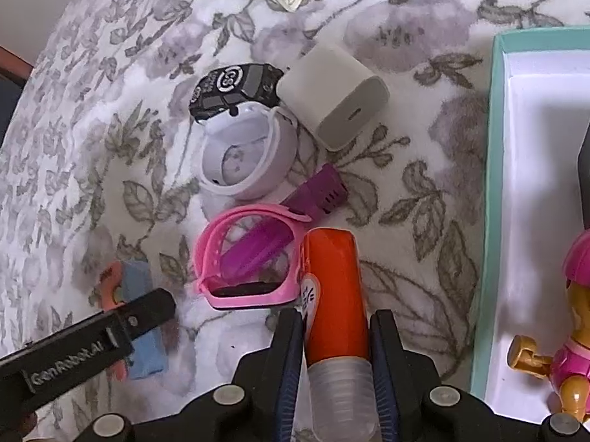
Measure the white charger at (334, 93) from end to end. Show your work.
True size ≈ 4.1 cm
Edges: (302, 125), (363, 65)
Size in the image = √((363 - 302)² + (125 - 65)²) = 86 px
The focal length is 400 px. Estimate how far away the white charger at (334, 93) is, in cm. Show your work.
Depth = focal length × true size / size in the image = 400 × 4.1 / 86 = 19.1 cm
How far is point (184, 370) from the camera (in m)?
0.215
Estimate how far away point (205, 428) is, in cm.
6.6
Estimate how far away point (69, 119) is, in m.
0.401
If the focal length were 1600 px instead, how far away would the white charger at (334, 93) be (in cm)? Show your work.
Depth = focal length × true size / size in the image = 1600 × 4.1 / 86 = 76.3 cm
